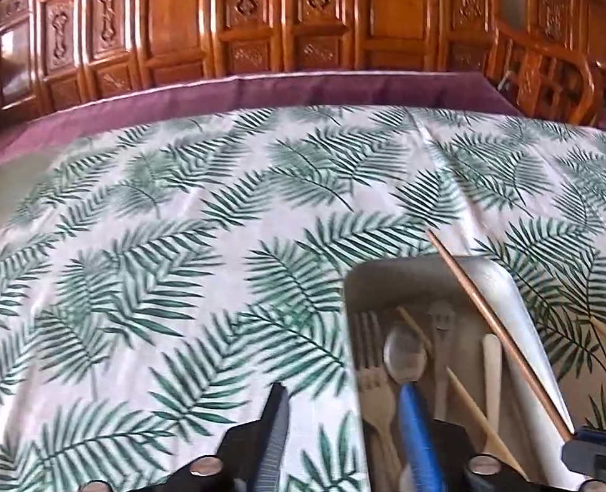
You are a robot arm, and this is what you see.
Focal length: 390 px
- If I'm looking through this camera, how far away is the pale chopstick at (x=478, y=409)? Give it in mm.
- about 216 mm
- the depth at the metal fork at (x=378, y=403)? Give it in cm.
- about 21.3 cm
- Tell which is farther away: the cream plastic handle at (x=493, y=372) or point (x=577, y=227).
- point (x=577, y=227)
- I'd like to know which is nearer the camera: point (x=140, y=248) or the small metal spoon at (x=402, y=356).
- the small metal spoon at (x=402, y=356)
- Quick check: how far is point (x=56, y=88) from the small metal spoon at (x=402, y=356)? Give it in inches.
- about 59.4 in
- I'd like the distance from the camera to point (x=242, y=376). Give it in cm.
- about 25.8 cm
